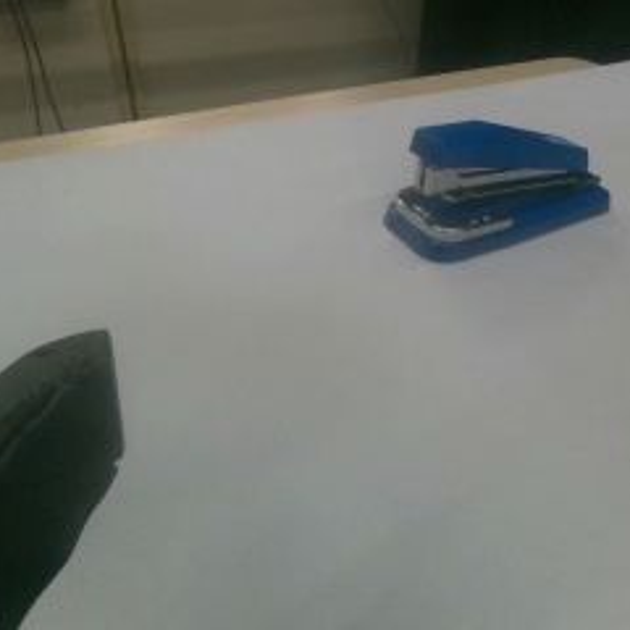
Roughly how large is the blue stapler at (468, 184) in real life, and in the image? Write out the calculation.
Physical span ≈ 11.5 cm
Opposite edges: (389, 209), (584, 149)
Span in the image = √((584 - 389)² + (209 - 149)²) = 204 px
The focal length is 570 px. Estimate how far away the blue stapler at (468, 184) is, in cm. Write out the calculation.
Depth = focal length · physical span / span in the image = 570 · 11.5 / 204 = 32.1 cm
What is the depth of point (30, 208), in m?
0.324
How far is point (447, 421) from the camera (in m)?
0.210
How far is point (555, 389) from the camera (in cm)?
22.4
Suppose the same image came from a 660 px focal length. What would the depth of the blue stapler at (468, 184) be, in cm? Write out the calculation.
Depth = focal length · physical span / span in the image = 660 · 11.5 / 204 = 37.2 cm
